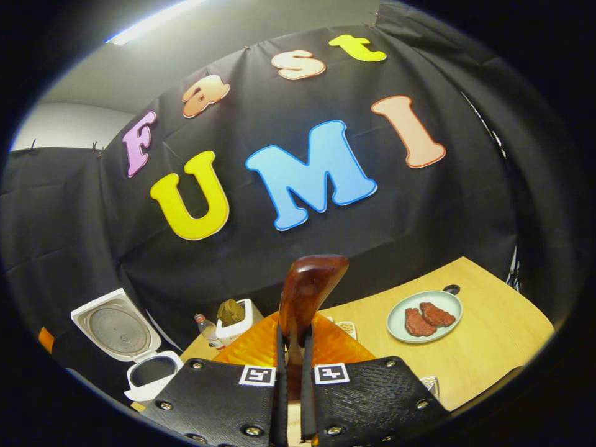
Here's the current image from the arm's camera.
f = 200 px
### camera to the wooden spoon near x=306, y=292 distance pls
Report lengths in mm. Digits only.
86

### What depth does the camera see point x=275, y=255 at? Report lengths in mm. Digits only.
641

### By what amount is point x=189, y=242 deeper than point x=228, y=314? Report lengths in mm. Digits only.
197

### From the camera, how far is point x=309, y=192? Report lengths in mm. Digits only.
598

